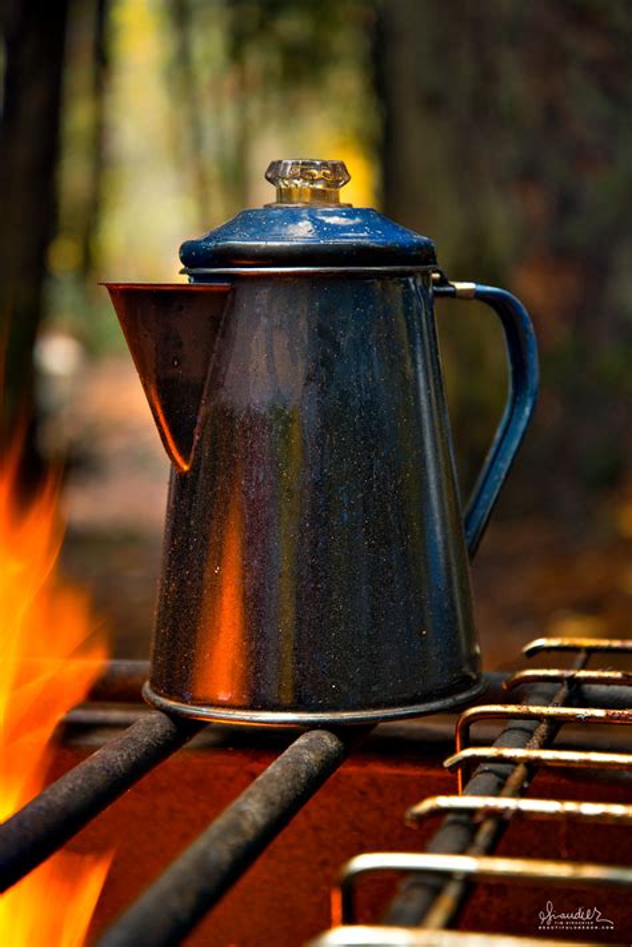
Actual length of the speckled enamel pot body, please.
8.0 in

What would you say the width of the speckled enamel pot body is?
5.4 in

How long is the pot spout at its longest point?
2.9 in

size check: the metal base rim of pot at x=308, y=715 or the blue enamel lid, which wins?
the metal base rim of pot

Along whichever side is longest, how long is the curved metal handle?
4.5 in

